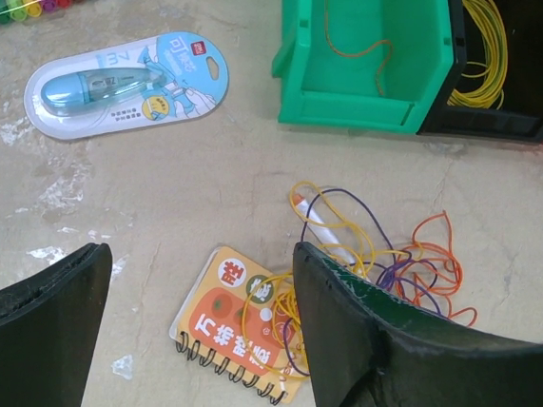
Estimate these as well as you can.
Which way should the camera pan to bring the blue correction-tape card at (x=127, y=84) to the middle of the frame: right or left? left
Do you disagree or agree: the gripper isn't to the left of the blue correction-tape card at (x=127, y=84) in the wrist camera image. agree
